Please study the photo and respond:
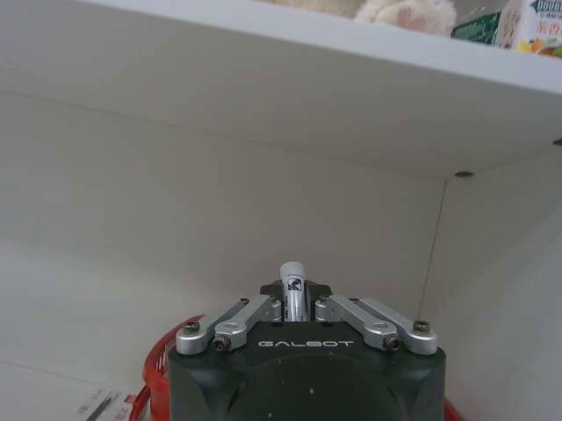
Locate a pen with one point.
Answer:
(291, 273)

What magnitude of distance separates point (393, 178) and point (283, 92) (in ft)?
0.611

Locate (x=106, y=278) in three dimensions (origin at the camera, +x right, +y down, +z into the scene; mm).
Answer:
(-191, 74, 384)

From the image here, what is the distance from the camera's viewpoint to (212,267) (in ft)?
1.242

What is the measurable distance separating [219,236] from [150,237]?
0.256 feet

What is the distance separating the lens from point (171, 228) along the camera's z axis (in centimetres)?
38.0

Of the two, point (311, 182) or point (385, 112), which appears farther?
point (311, 182)

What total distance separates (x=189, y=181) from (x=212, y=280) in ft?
0.369

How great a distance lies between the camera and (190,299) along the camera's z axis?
1.244ft

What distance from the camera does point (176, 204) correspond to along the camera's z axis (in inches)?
14.96

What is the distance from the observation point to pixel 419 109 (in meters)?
0.211

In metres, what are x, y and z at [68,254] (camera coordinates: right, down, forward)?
(-0.236, 0.048, 0.387)

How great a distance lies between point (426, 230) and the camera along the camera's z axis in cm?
36.5

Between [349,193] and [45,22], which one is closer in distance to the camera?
[45,22]

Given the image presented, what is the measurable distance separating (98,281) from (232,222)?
6.52 inches

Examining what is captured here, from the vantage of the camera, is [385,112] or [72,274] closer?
[385,112]

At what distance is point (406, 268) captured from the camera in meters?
0.366

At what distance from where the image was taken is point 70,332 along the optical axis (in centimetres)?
38.6
